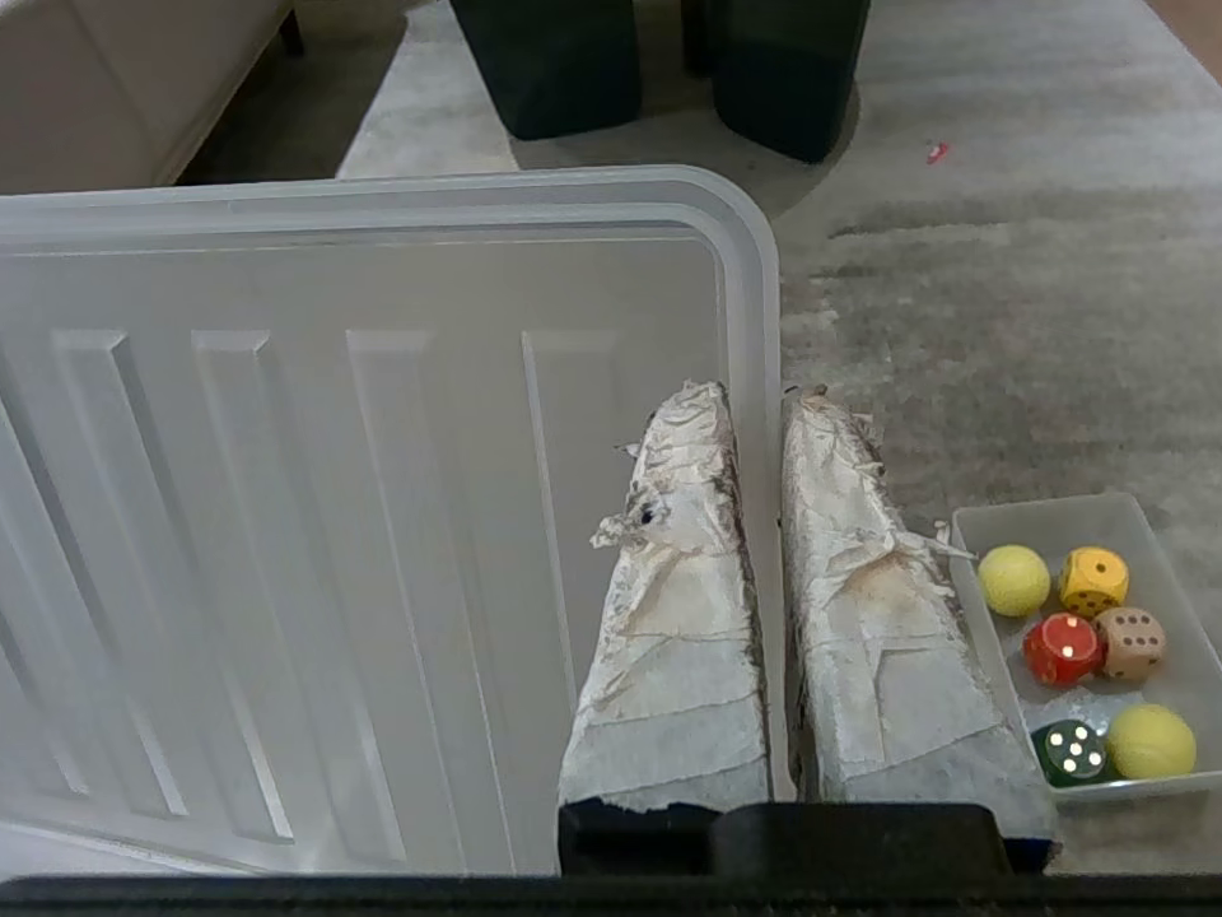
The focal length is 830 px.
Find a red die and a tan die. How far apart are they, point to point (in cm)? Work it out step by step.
Red die: at (1060, 646), depth ≈ 72.4 cm
Tan die: at (1128, 642), depth ≈ 72.5 cm
Difference across the image ≈ 6.1 cm
Depth difference = 72.5 - 72.4 = 0.1 cm
Straight-line distance = √(difference across the image² + depth difference²) = √(6.1² + 0.1²) = 6.1 cm
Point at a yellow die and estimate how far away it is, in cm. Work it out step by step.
Location: (1095, 580)
Opposite edges: (1085, 616), (1102, 548)
Apparent size = √((1102 - 1085)² + (616 - 548)²) = 70 px
Physical size ≈ 6.5 cm
Depth = focal length · physical size / apparent size = 830 · 6.5 / 70 = 77.1 cm
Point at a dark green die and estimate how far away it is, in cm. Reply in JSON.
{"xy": [1072, 750], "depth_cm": 66.7}
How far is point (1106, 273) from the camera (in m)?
1.114
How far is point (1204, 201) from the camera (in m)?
1.205
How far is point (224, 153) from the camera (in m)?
1.468
